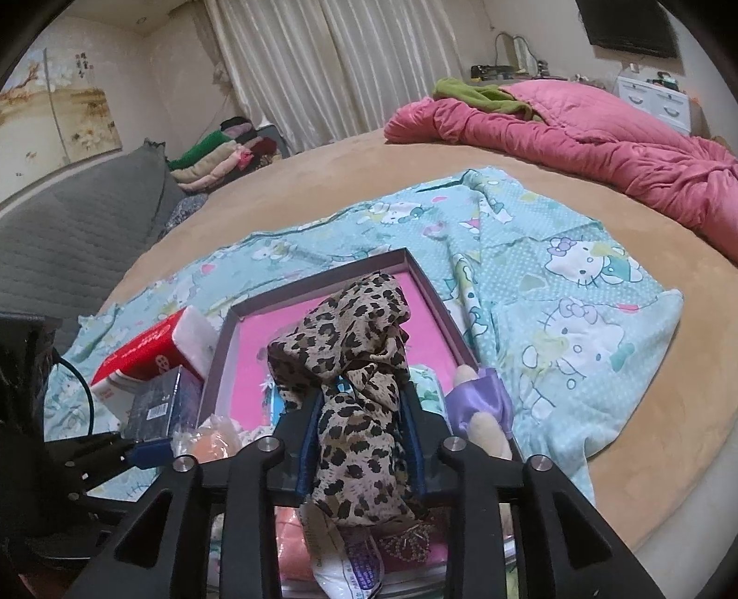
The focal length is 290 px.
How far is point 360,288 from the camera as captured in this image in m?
0.135

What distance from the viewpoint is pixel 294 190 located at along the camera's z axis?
82.1cm

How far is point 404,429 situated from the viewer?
0.300 ft

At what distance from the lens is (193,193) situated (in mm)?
1580

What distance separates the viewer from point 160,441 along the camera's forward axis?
158mm

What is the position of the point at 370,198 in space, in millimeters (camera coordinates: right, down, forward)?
(4, -212, 576)

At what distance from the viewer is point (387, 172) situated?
701mm

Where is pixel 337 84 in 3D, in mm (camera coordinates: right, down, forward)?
(-281, -2038, 2147)

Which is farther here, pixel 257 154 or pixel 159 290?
pixel 257 154

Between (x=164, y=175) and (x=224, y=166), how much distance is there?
16.41 inches

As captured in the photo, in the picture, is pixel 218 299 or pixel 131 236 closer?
pixel 218 299

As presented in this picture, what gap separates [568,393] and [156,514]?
23.4 centimetres

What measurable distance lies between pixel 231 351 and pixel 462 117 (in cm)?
88.3

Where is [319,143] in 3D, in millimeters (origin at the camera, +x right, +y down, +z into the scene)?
(-473, -1521, 2467)

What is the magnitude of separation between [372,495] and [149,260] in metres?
1.126

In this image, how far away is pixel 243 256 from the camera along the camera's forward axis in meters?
0.531

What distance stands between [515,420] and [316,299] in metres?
0.246

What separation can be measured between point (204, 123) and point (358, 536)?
10.084ft

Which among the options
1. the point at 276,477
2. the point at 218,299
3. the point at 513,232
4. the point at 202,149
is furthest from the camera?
the point at 202,149

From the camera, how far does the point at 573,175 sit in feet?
1.501

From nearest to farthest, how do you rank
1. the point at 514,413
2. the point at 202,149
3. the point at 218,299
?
the point at 514,413, the point at 218,299, the point at 202,149

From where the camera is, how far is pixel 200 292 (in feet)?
1.579

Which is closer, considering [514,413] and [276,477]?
[276,477]
